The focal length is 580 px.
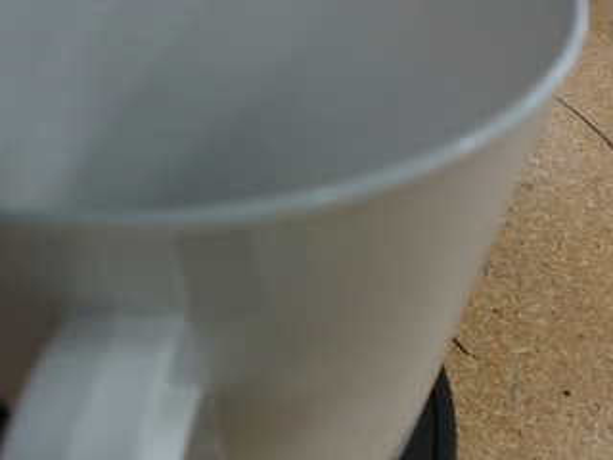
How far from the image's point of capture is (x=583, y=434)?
173 millimetres

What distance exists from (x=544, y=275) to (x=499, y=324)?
3.2cm

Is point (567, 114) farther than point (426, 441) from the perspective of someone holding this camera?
Yes

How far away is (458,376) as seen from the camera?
183 mm

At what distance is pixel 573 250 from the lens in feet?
0.735

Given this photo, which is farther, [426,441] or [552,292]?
[552,292]

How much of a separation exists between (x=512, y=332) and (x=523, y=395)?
0.90 inches

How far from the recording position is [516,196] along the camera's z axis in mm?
243

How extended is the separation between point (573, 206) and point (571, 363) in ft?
0.252

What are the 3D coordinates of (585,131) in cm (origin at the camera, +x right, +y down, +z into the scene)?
(12.6, -4.6, 27.7)

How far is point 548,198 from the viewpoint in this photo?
0.243 meters

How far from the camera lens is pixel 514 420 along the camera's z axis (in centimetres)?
17.5

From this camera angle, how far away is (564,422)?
175 mm

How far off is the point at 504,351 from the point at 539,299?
27 millimetres

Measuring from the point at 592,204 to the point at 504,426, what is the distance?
11.4 centimetres

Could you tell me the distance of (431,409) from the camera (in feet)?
0.466

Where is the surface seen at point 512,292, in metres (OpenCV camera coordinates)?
(0.069, 0.022, 0.208)

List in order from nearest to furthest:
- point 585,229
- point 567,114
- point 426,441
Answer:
point 426,441 → point 585,229 → point 567,114

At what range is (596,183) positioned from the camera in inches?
9.92

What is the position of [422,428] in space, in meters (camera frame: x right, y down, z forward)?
(0.025, 0.047, 0.139)

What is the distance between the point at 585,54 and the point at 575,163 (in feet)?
0.330

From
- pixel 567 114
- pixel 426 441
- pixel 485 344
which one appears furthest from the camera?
pixel 567 114

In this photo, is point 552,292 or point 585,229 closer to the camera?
point 552,292
